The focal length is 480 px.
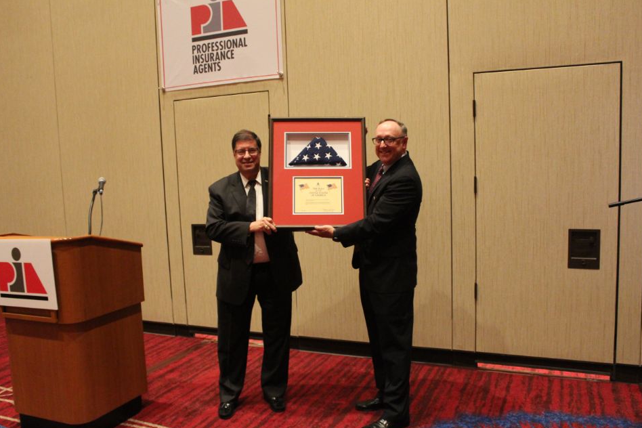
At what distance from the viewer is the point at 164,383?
10.2ft

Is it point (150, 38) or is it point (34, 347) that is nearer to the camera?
point (34, 347)

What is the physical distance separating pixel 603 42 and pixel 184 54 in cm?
305

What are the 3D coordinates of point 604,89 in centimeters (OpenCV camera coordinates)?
(172, -76, 289)

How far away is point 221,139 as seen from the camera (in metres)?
3.87

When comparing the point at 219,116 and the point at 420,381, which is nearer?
the point at 420,381

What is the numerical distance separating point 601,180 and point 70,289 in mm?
3038

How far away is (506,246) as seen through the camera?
315cm

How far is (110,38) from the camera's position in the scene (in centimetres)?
422

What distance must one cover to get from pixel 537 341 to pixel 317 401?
4.94 feet

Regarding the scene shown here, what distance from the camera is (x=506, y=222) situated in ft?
10.3

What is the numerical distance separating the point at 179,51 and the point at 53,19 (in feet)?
4.86

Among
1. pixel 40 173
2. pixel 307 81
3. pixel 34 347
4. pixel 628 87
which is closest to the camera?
pixel 34 347

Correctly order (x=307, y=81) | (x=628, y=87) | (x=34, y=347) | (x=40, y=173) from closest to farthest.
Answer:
1. (x=34, y=347)
2. (x=628, y=87)
3. (x=307, y=81)
4. (x=40, y=173)

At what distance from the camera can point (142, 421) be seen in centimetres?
258

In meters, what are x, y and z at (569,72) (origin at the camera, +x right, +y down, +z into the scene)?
(1.54, -0.88, 2.94)

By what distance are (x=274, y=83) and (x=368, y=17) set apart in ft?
2.77

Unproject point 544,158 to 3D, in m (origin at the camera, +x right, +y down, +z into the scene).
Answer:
(1.42, -0.36, 3.03)

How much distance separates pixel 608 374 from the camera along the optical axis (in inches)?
118

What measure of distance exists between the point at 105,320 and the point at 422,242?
206cm

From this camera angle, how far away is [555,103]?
2.98 meters

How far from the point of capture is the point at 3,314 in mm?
2418
